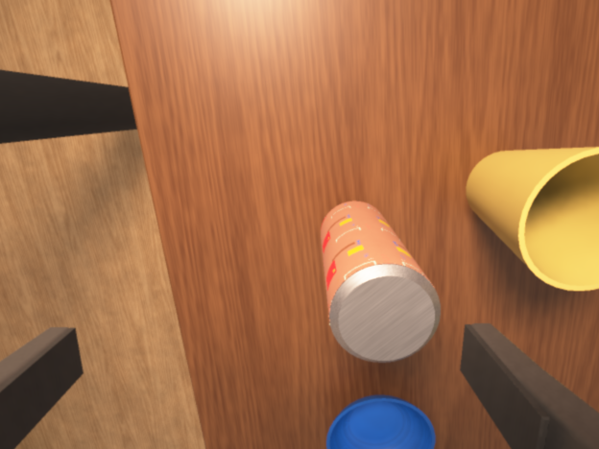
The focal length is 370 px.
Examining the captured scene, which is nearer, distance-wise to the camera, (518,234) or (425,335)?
(425,335)

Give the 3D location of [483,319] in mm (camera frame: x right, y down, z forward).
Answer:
(160, 82, 323)

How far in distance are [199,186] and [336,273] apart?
0.502 feet

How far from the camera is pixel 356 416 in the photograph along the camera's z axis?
0.351 m

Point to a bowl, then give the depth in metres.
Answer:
[380, 439], 0.358 metres

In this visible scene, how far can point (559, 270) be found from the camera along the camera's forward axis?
0.221m

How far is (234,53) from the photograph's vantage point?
26.6cm

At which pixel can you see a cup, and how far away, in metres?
[569, 212], 0.253 metres

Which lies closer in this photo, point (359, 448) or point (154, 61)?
point (154, 61)

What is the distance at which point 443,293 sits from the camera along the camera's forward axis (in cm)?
31.7

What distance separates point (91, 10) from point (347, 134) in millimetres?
960

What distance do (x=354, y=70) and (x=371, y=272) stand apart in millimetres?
165

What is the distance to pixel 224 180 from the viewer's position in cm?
29.3

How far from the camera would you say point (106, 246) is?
1105mm

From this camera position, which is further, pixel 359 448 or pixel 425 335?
pixel 359 448

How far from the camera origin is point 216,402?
0.354 m

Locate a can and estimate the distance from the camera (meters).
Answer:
[374, 287], 0.169 meters

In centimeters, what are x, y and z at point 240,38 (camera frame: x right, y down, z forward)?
(-4.1, -13.0, 26.3)

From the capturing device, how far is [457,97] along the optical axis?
0.889 feet

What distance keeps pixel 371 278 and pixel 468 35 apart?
0.200 m
